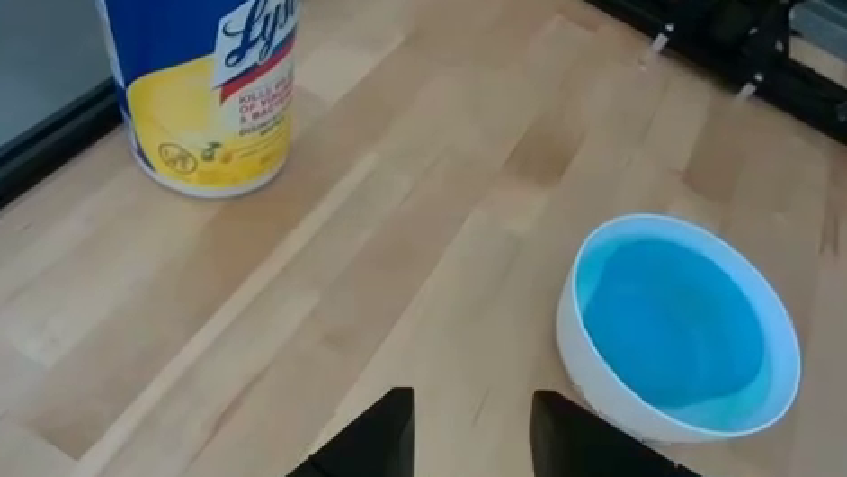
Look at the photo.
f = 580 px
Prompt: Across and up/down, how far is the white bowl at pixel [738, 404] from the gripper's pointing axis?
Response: Right: 19.0 cm and down: 12.2 cm.

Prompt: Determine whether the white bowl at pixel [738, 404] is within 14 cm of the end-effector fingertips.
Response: No.

